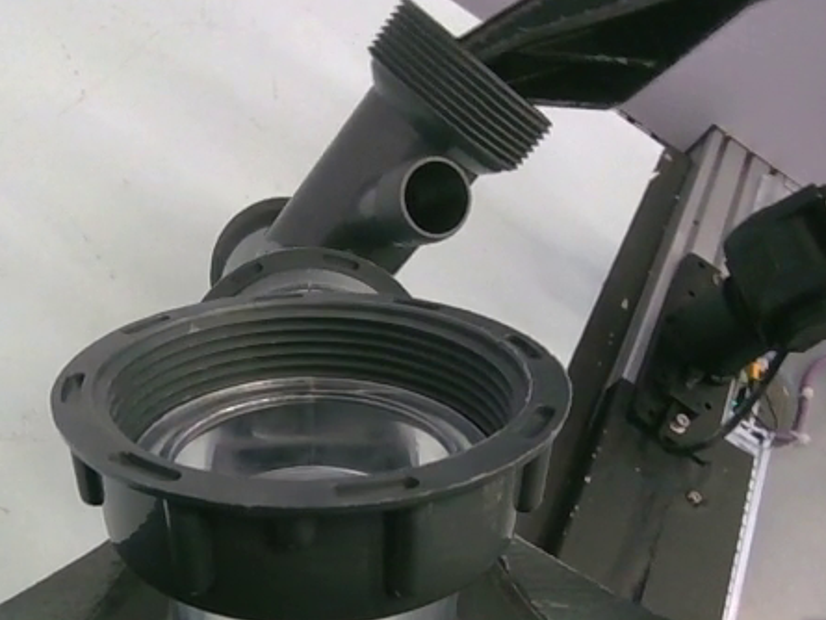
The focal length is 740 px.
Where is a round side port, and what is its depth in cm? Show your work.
Pixel: (435, 197)
Opposite edges: (407, 177), (463, 219)
Apparent size = sqrt((463 - 407)^2 + (219 - 177)^2) = 70 px
Real size: about 2.0 cm
Depth = focal length * real size / apparent size = 740 * 2.0 / 70 = 21.1 cm
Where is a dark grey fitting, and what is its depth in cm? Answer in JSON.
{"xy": [370, 153], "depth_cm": 21.6}
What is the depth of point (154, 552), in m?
0.088
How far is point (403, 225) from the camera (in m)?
0.208
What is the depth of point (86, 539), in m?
0.368
